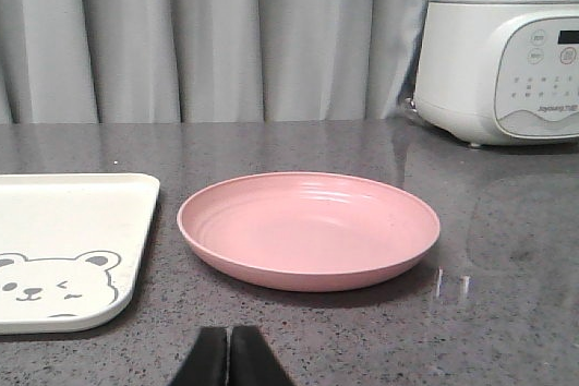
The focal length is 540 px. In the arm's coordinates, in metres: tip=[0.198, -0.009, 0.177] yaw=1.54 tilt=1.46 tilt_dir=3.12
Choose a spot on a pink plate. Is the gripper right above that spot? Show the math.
Pink plate: at (308, 227)
Where the gripper would land: below the image
Error right in the image: about 0.064 m
Error up in the image: about 0.306 m
Image right, in the arm's axes = (cos(yaw), sin(yaw)) = (cos(1.54), sin(1.54)) = (0.031, 1.000)
Image up, in the arm's axes = (-sin(yaw), cos(yaw)) = (-1.000, 0.031)
Move = error right * image right + error up * image up = 0.064 * (0.031, 1.000) + 0.306 * (-1.000, 0.031) = (-0.304, 0.073) m
New position = tip + move = (0.198, -0.009) + (-0.304, 0.073) = (-0.106, 0.064) m
Length of the move = sqrt((-0.304)^2 + 0.073^2) = 0.313 m
Lined up (within 0.02 m)? 0.313 >= 0.02, so no
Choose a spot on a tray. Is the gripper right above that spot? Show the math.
Tray: at (11, 243)
Where the gripper would land: below the image
Error right in the image: about -0.175 m
Error up in the image: about 0.288 m
Image right, in the arm's axes = (cos(yaw), sin(yaw)) = (cos(1.54), sin(1.54)) = (0.031, 1.000)
Image up, in the arm's axes = (-sin(yaw), cos(yaw)) = (-1.000, 0.031)
Move = error right * image right + error up * image up = -0.175 * (0.031, 1.000) + 0.288 * (-1.000, 0.031) = (-0.293, -0.166) m
New position = tip + move = (0.198, -0.009) + (-0.293, -0.166) = (-0.095, -0.175) m
Length of the move = sqrt((-0.293)^2 + (-0.166)^2) = 0.337 m
Lined up (within 0.02 m)? 0.337 >= 0.02, so no
